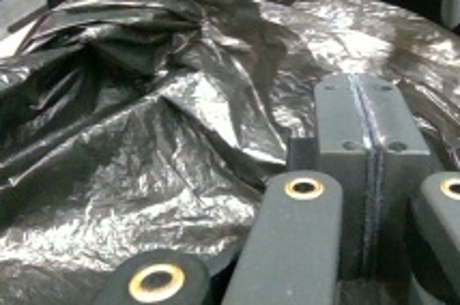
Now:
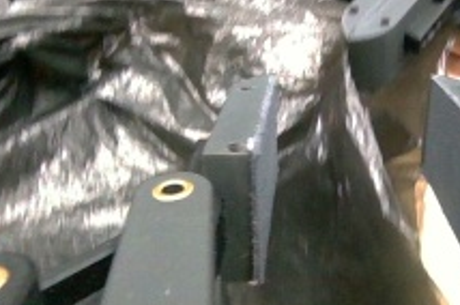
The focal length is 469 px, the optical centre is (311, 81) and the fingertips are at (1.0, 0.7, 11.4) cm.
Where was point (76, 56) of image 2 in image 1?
[144, 52]
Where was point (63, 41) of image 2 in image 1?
[133, 35]
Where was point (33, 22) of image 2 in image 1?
[104, 11]
